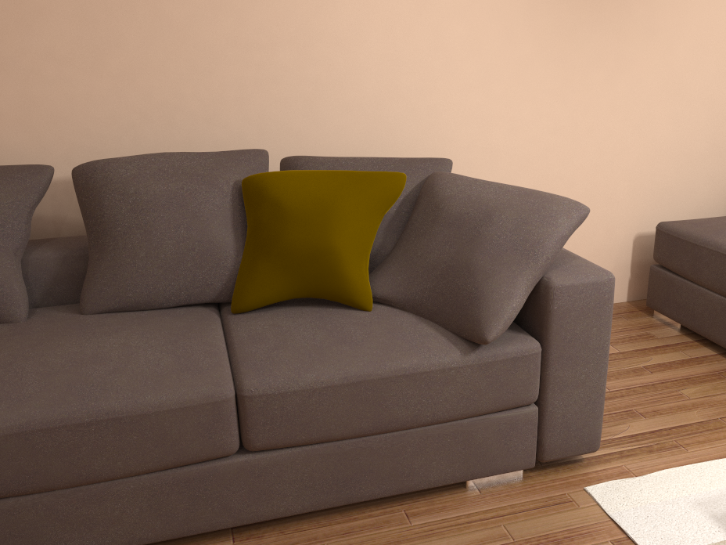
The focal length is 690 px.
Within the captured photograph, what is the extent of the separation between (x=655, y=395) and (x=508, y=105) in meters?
1.60

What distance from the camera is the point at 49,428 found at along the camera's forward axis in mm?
1953

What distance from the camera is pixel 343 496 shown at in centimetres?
229

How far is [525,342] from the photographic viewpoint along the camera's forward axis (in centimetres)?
232

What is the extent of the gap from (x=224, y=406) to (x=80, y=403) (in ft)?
1.32

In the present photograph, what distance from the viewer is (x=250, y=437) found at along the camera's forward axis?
213 centimetres

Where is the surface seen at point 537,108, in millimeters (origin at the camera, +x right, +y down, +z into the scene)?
(910, -857, 3625)

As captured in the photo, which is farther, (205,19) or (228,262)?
(205,19)

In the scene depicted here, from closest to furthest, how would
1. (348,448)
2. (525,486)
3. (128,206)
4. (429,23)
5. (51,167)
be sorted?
(348,448)
(525,486)
(128,206)
(51,167)
(429,23)

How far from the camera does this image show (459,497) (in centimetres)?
241

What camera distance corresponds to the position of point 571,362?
2369 mm

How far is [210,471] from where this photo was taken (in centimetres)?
213

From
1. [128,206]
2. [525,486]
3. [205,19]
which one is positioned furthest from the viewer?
[205,19]

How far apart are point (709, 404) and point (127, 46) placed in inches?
116

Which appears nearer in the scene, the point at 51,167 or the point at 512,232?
the point at 512,232

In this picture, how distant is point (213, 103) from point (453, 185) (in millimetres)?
1254

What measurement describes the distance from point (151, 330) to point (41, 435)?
0.58 metres

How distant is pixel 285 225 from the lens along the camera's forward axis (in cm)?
255

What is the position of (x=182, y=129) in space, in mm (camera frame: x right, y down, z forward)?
(-827, -655, 3206)

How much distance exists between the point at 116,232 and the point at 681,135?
10.1 feet

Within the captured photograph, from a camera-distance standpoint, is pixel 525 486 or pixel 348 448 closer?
pixel 348 448

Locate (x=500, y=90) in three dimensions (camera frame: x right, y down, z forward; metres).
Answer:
(0.70, -0.93, 3.54)

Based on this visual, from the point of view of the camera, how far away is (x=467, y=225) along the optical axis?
2449mm
